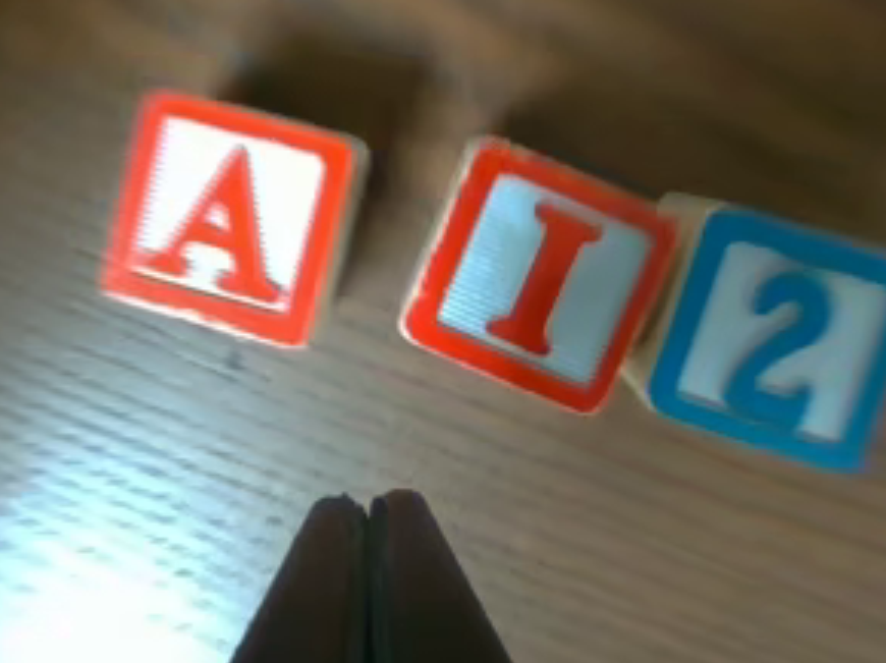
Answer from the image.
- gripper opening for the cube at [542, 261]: 3.0 cm
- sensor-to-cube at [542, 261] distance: 13.3 cm
